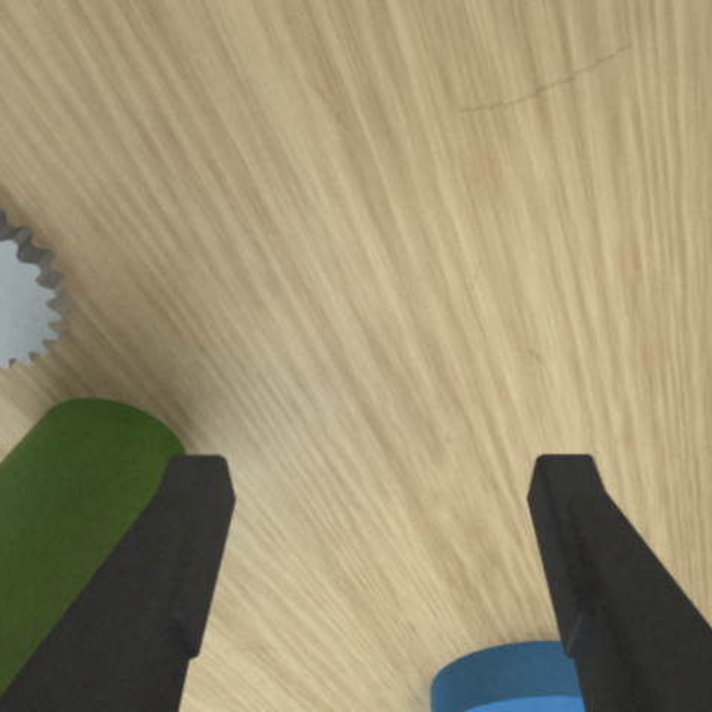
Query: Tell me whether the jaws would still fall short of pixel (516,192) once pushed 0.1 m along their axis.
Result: No
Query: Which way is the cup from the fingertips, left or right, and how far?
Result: Left: 0.083 m
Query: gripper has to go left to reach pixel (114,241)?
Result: Yes
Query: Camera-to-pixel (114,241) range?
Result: About 0.149 m
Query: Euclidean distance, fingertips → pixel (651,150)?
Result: About 0.093 m
